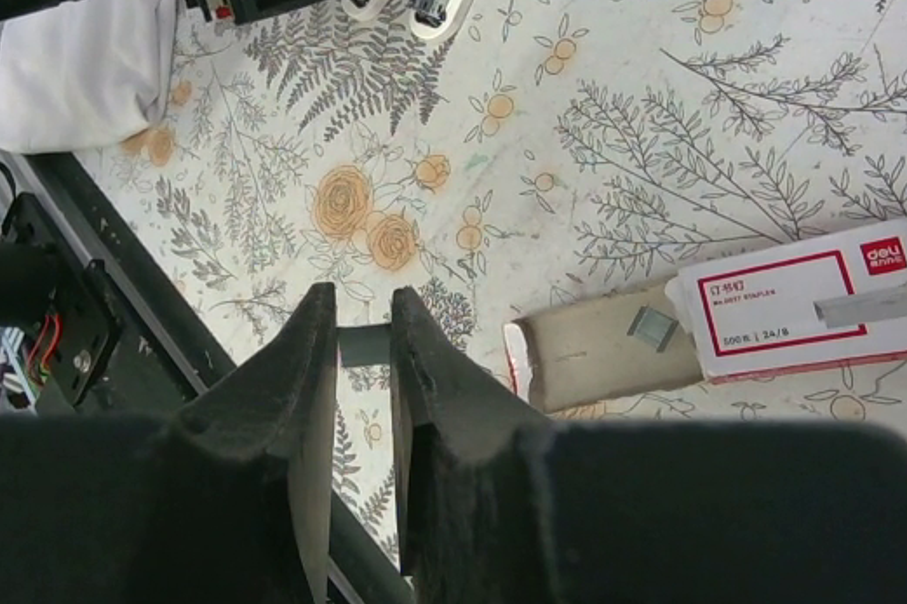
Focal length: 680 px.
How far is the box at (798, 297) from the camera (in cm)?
21.2
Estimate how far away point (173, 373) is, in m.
0.421
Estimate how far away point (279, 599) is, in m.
0.062
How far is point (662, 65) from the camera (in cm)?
26.6
